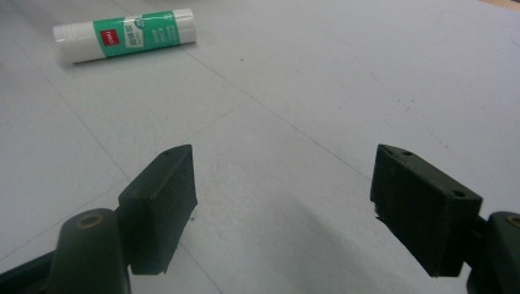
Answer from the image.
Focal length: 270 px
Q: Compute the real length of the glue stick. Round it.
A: 4 in
